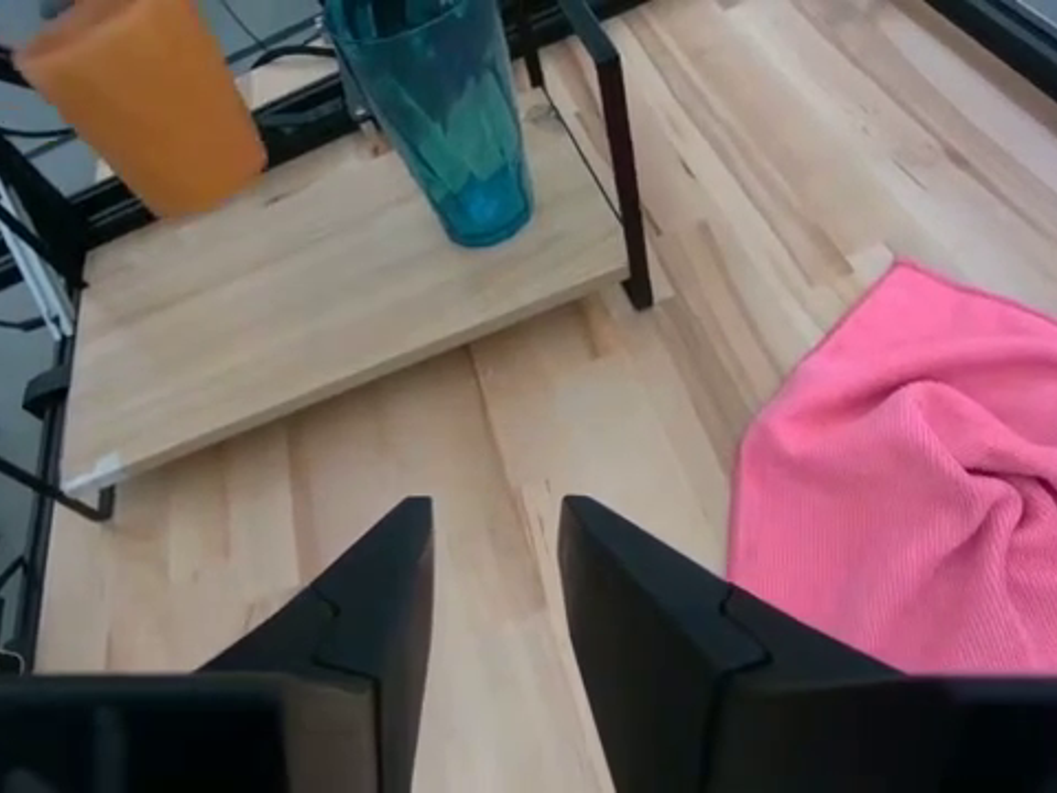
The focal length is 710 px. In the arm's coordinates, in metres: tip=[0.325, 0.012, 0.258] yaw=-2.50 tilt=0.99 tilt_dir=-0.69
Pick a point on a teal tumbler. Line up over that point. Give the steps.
Teal tumbler: at (423, 51)
Spot straight below the gripper: (661, 760)
Offset right in the picture ≈ -0.049 m
Offset up in the picture ≈ 0.291 m
Picture right, in the arm's axes = (cos(yaw), sin(yaw)) = (cos(-2.50), sin(-2.50)) = (-0.801, -0.598)
Picture up, in the arm's axes = (-sin(yaw), cos(yaw)) = (0.598, -0.801)
Move = offset right * picture right + offset up * picture up = -0.049 * (-0.801, -0.598) + 0.291 * (0.598, -0.801) = (0.213, -0.204) m
Target = tip + move = (0.325, 0.012) + (0.213, -0.204) = (0.538, -0.192) m
Length of the move = sqrt(0.213^2 + (-0.204)^2) = 0.295 m
Lined up before the move (within 0.02 m)? 0.295 >= 0.02, so no
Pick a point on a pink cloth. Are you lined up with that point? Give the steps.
Pink cloth: at (941, 531)
Spot straight below the gripper: (661, 760)
Offset right in the picture ≈ 0.134 m
Offset up in the picture ≈ 0.079 m
Picture right, in the arm's axes = (cos(yaw), sin(yaw)) = (cos(-2.50), sin(-2.50)) = (-0.801, -0.598)
Picture up, in the arm's axes = (-sin(yaw), cos(yaw)) = (0.598, -0.801)
Move = offset right * picture right + offset up * picture up = 0.134 * (-0.801, -0.598) + 0.079 * (0.598, -0.801) = (-0.060, -0.143) m
Target = tip + move = (0.325, 0.012) + (-0.060, -0.143) = (0.265, -0.131) m
Length of the move = sqrt((-0.060)^2 + (-0.143)^2) = 0.155 m
Lined up (within 0.02 m)? 0.155 >= 0.02, so no
